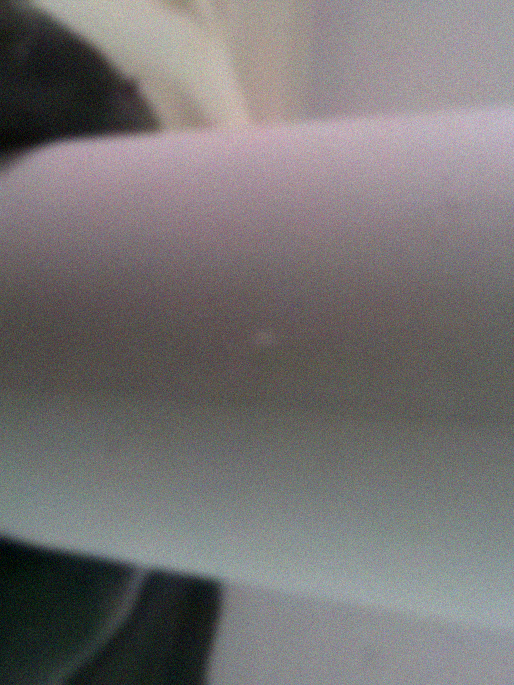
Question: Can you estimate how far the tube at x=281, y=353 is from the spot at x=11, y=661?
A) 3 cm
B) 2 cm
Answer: A

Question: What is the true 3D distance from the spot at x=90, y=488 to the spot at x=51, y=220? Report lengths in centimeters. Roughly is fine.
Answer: 2 cm.

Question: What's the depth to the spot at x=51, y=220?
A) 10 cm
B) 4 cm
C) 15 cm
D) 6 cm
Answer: D

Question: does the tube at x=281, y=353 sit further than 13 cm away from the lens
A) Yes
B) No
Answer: B

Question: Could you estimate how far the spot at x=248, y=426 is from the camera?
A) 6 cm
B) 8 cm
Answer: A

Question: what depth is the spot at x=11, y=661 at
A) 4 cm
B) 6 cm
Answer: B

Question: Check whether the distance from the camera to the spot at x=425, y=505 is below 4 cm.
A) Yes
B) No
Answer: B

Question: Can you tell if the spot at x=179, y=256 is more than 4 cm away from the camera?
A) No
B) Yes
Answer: B

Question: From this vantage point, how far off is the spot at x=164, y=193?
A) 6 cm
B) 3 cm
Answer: A

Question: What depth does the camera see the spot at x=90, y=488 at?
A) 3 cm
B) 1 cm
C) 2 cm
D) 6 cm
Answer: D

